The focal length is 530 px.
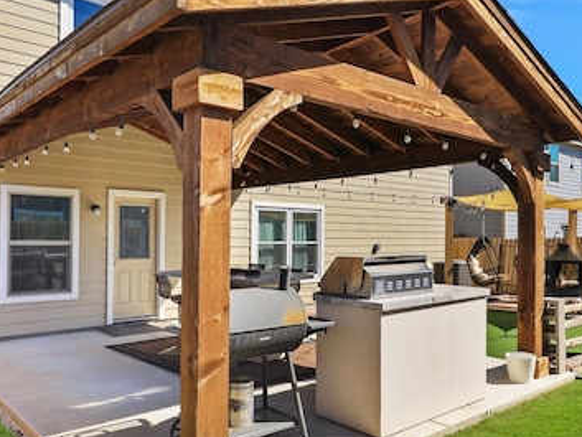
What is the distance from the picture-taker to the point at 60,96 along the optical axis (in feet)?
15.0

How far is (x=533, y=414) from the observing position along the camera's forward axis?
424 centimetres

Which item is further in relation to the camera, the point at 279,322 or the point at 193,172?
the point at 279,322

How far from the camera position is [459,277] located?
14459 mm

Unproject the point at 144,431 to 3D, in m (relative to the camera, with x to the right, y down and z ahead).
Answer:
(-1.05, 1.53, 3.75)

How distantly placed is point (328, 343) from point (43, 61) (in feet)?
9.89

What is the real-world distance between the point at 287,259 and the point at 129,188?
11.0 feet

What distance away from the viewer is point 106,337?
7098 mm

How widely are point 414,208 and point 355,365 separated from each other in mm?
8839

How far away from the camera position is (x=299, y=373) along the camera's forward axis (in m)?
5.37

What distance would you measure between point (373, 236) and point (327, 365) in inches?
299

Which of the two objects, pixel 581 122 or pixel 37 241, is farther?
pixel 37 241

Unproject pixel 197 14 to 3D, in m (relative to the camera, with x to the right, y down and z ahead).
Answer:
(-0.47, -1.02, 2.66)

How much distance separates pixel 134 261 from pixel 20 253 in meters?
1.59

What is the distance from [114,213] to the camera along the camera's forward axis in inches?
311

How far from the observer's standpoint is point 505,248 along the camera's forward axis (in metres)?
14.0

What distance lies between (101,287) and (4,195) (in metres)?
1.81

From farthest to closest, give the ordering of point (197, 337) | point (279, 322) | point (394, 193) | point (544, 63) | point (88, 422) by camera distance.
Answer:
point (394, 193) → point (544, 63) → point (88, 422) → point (279, 322) → point (197, 337)

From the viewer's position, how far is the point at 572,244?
1057 cm

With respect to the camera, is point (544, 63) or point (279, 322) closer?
point (279, 322)

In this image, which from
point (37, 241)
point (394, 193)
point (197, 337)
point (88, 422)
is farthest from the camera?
point (394, 193)

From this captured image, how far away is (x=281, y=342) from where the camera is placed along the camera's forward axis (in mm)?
3325

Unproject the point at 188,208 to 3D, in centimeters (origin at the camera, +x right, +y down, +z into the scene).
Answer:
(-52, -5, 269)
